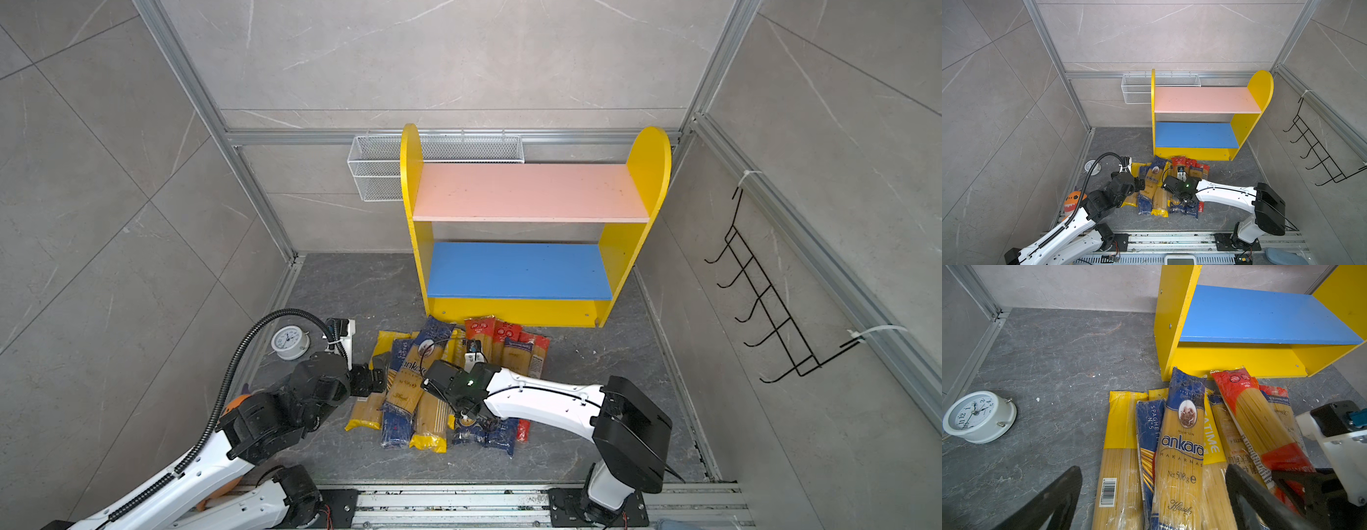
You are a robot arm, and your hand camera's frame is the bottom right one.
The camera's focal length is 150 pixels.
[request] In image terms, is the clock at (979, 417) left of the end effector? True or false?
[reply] true
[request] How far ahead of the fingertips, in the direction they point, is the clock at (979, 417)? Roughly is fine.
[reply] about 6 inches
